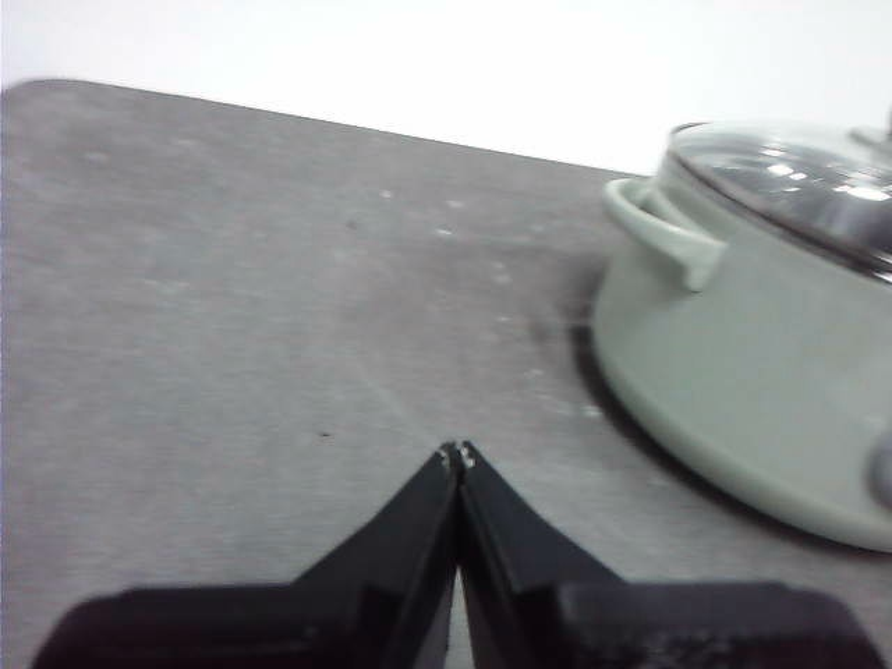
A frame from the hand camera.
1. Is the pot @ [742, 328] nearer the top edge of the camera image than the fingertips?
Yes.
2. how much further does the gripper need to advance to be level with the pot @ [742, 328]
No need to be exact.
I'd say 14 cm.
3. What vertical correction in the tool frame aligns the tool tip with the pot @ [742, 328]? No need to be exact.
Move 2 cm down.
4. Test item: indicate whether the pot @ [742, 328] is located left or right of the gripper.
Right!
